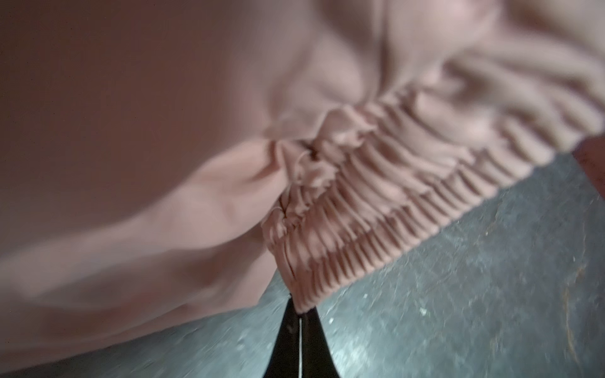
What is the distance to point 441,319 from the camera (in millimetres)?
208

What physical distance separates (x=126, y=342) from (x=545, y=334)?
40.2 cm

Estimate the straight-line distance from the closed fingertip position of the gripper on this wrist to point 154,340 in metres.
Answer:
0.126

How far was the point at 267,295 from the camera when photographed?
0.176m

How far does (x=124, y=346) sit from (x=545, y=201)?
0.493 meters

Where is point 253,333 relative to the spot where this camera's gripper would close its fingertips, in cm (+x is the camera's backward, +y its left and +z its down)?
(-7.1, 3.6, 5.5)

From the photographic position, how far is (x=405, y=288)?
20.8 cm

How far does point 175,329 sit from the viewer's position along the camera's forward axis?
0.154 m

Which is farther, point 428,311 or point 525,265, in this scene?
point 525,265

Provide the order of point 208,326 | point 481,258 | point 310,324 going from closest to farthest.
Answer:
point 310,324 → point 208,326 → point 481,258

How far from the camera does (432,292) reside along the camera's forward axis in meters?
0.214

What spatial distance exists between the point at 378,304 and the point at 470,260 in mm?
127

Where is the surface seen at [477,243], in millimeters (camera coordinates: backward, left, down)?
(-246, -205, 61)

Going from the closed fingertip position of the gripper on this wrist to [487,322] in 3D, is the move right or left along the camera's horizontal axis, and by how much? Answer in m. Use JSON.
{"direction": "right", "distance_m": 0.196}

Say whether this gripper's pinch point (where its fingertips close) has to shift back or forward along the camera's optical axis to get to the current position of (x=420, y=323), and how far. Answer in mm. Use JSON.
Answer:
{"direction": "forward", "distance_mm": 108}

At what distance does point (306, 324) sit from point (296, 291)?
0.037ft

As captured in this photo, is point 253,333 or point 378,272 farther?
point 378,272

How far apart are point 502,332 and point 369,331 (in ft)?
0.509

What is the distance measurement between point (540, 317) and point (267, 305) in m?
0.308

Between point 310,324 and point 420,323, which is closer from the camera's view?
point 310,324

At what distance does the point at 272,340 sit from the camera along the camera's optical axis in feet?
0.549

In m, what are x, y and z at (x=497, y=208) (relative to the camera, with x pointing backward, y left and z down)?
(-0.270, -0.251, 0.025)

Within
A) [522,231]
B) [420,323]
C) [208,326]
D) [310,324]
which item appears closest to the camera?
[310,324]

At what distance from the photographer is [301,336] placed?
0.071 m

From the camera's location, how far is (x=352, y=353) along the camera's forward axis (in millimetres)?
180

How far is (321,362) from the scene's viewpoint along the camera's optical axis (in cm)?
6.1

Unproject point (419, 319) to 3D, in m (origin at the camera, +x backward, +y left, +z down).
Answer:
(-0.203, -0.114, 0.118)
